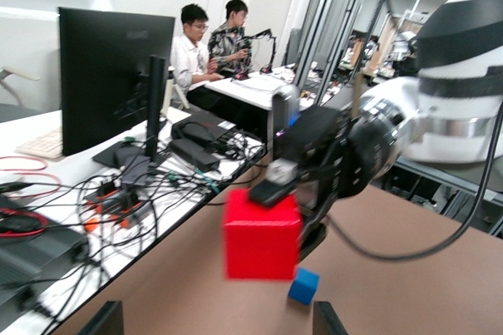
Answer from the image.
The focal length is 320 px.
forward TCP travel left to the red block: 8.0 centimetres
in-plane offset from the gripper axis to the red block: 2.7 centimetres right; 1.1 centimetres up
